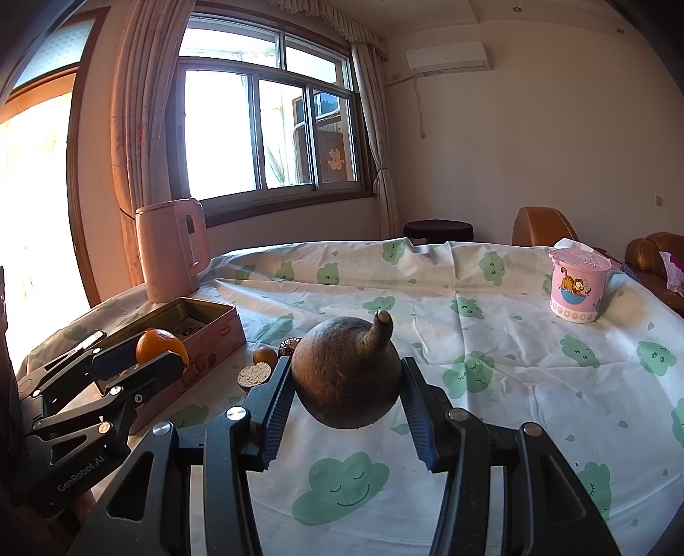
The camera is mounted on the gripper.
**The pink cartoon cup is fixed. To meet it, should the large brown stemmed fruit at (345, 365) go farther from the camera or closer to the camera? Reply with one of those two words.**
farther

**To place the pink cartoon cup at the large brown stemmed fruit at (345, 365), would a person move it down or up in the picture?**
down

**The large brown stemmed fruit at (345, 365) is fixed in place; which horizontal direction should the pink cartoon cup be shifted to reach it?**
left

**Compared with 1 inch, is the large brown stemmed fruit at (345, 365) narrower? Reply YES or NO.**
NO

